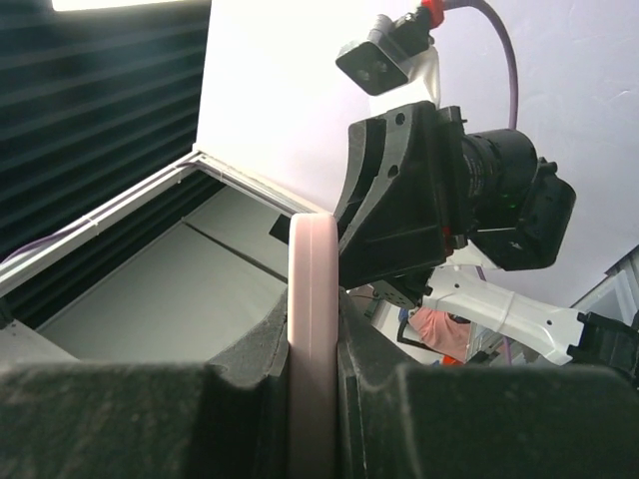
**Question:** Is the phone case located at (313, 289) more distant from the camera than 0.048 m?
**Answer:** Yes

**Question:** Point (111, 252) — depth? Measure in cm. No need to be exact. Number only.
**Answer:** 290

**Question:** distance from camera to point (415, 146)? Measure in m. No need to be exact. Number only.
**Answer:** 0.24

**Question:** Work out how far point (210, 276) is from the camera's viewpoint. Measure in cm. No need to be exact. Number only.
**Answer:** 319

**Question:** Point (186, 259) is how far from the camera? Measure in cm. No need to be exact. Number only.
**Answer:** 324

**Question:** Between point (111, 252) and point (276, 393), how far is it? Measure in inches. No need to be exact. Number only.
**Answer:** 127

